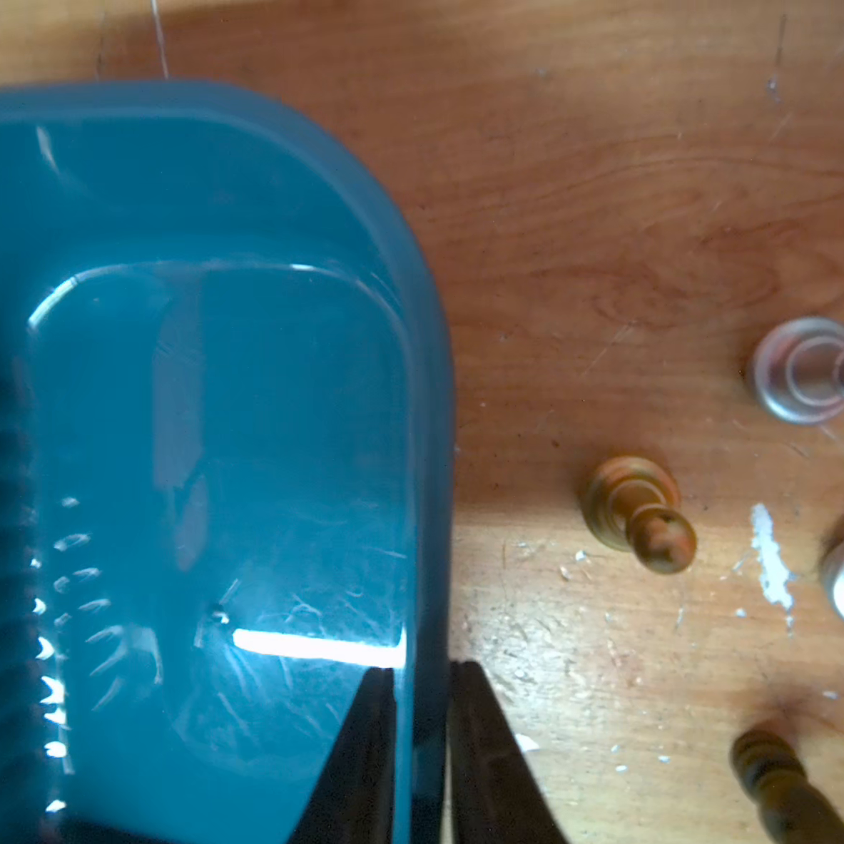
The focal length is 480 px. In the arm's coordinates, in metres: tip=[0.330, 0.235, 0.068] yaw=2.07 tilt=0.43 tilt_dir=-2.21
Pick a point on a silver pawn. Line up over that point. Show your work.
Silver pawn: at (814, 372)
Going straight down, the gripper lands at: (457, 578)
Offset right in the image ≈ 0.084 m
Offset up in the image ≈ 0.060 m
Image right, in the arm's axes = (cos(yaw), sin(yaw)) = (cos(2.07), sin(2.07)) = (-0.479, 0.878)
Image up, in the arm's axes = (-sin(yaw), cos(yaw)) = (-0.878, -0.479)
Move = offset right × image right + offset up × image up = 0.084 × (-0.479, 0.878) + 0.060 × (-0.878, -0.479) = (-0.093, 0.045) m
Goal = tip + move = (0.330, 0.235) + (-0.093, 0.045) = (0.237, 0.280) m
Distance to move = √((-0.093)² + 0.045²) = 0.103 m
Lined up already (within 0.02 m)? 0.103 ≥ 0.02, so no
